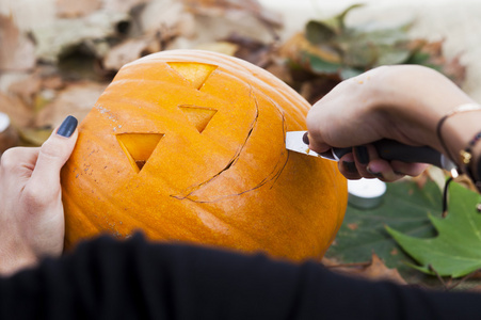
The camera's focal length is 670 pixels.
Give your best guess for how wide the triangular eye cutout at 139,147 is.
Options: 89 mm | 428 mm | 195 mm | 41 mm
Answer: 41 mm
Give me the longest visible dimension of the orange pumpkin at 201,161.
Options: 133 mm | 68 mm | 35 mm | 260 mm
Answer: 260 mm
